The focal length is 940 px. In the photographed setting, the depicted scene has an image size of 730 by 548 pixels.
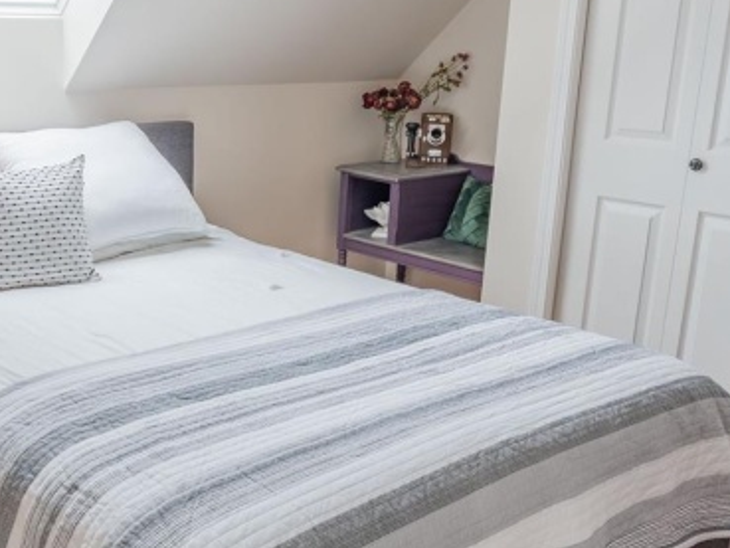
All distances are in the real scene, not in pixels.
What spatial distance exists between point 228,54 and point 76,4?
0.67 m

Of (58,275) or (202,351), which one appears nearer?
(202,351)

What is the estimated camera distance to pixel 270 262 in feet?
9.51

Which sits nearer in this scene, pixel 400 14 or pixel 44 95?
pixel 44 95

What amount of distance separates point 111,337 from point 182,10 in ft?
4.83

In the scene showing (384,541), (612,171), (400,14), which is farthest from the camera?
(400,14)

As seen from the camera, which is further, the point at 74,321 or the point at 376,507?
the point at 74,321

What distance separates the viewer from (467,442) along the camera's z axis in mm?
1730

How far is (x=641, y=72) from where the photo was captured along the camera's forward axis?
3.04 m

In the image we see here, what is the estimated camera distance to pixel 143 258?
112 inches

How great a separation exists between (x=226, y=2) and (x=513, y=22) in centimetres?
96

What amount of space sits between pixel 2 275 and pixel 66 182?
357 mm

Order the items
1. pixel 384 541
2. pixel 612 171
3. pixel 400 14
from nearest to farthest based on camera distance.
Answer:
pixel 384 541
pixel 612 171
pixel 400 14

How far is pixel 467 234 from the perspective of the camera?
3.84m

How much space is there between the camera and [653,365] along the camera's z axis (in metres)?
2.19

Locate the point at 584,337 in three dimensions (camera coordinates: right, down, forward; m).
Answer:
(0.49, 0.15, 2.32)

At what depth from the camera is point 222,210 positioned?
12.6ft

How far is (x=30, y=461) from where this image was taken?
5.00ft

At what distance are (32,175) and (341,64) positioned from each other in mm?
1761

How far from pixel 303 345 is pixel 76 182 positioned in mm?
976

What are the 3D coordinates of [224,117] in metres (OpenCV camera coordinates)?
(-0.57, -0.64, 3.77)

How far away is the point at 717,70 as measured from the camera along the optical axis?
9.53ft

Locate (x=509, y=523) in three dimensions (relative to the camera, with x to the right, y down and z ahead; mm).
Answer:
(241, 436, 1722)
